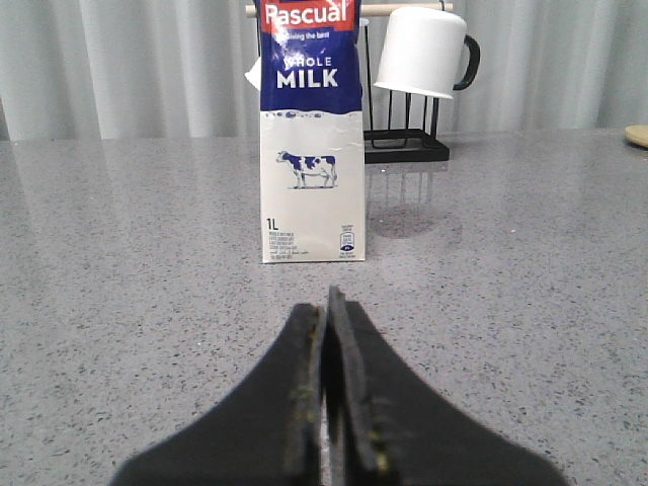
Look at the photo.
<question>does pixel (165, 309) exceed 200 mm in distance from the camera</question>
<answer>Yes</answer>
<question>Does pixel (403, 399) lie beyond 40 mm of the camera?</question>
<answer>Yes</answer>
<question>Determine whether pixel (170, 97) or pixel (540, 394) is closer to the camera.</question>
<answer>Pixel (540, 394)</answer>
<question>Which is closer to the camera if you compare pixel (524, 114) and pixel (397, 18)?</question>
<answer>Pixel (397, 18)</answer>
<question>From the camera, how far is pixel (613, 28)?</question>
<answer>Approx. 733 mm</answer>
